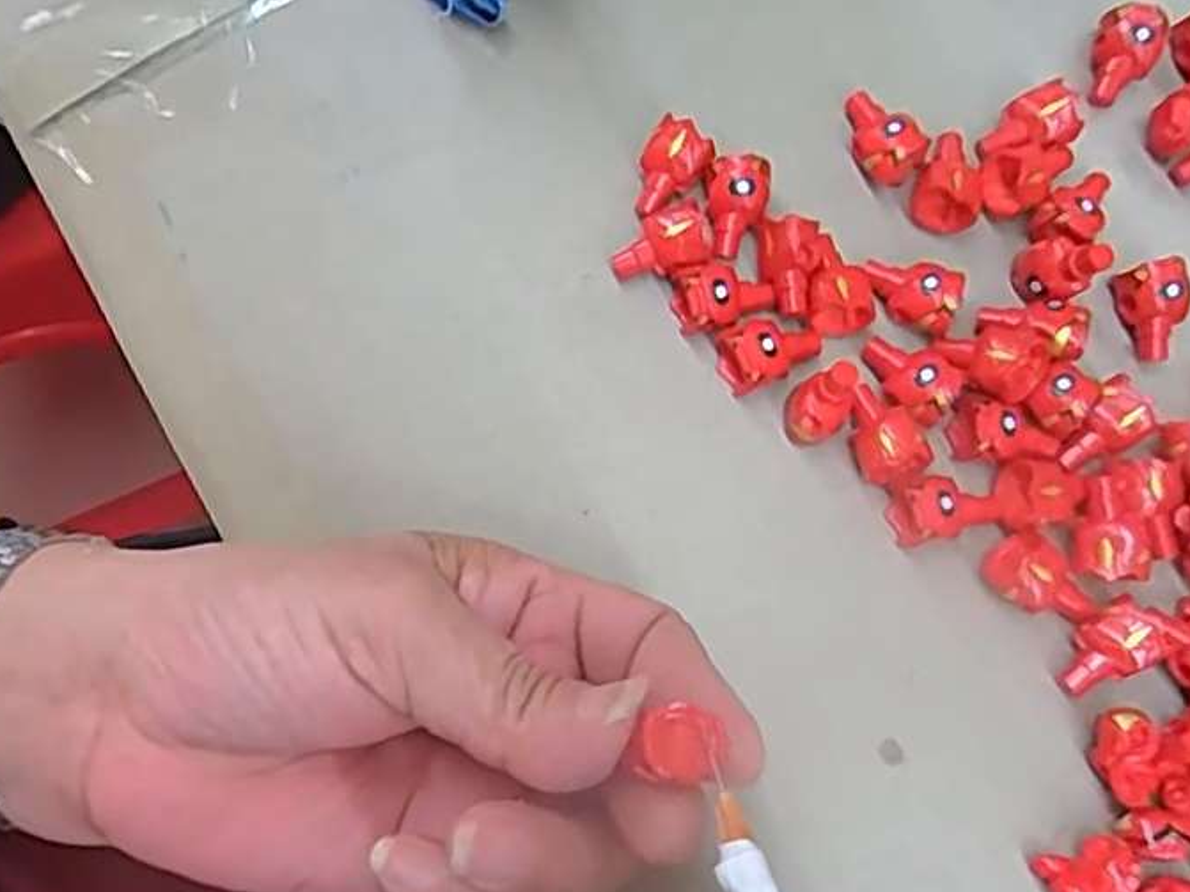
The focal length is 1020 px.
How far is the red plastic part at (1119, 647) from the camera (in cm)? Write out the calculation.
Endpoints: (1059, 683), (1179, 632)
True size ~ 3.1 cm
Apparent size = sqrt((1179 - 1059)**2 + (683 - 632)**2) = 130 px
Distance = focal length * true size / apparent size = 1020 * 3.1 / 130 = 24.3 cm
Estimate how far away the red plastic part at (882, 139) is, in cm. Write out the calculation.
Endpoints: (871, 97), (871, 186)
True size ~ 2.3 cm
Apparent size = 186 - 97 = 89 px
Distance = focal length * true size / apparent size = 1020 * 2.3 / 89 = 26.4 cm
